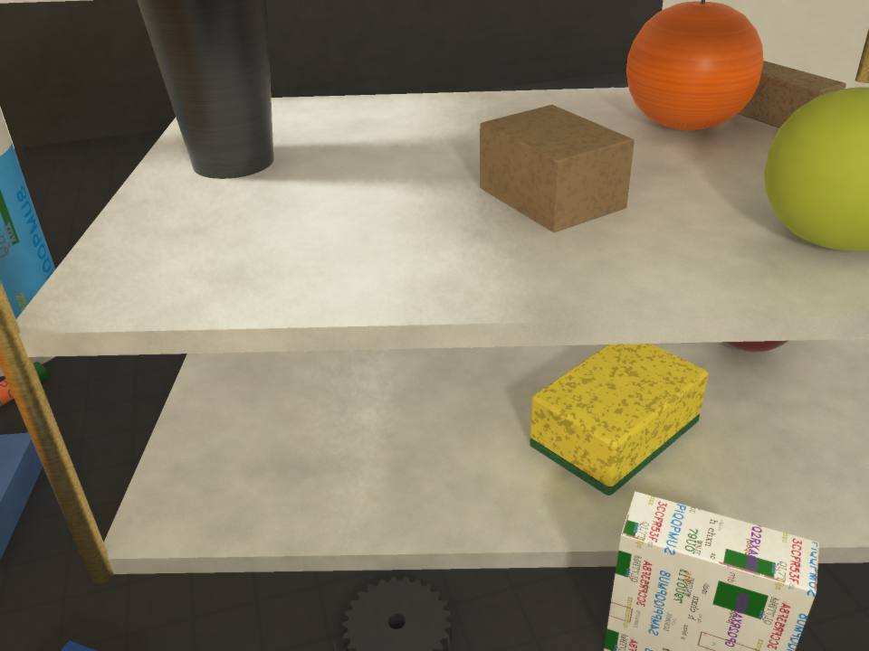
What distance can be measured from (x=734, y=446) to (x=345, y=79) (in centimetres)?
73.8

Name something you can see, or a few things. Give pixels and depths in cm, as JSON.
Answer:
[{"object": "box", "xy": [555, 166], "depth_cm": 38.7}]

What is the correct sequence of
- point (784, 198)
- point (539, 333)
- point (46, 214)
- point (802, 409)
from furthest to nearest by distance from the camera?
point (46, 214) > point (802, 409) > point (784, 198) > point (539, 333)

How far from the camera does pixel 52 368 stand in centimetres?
59.3

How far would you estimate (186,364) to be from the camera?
57.1cm

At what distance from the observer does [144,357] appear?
60.1 centimetres

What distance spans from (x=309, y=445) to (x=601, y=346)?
0.721ft

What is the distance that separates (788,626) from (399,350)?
320 millimetres

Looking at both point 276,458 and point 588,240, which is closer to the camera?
point 588,240

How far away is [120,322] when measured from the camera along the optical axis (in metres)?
0.350

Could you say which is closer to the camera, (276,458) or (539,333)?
(539,333)

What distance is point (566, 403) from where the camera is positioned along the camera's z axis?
1.510ft

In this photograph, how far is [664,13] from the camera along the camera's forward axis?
1.597 feet

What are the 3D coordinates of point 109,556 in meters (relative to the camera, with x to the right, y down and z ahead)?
(-0.174, 0.124, 0.429)

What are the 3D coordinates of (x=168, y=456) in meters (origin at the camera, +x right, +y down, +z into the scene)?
(-0.164, 0.081, 0.493)

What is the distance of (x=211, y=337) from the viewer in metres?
0.346

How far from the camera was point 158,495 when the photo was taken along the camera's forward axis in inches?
18.34

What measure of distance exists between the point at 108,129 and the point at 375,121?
1.893ft
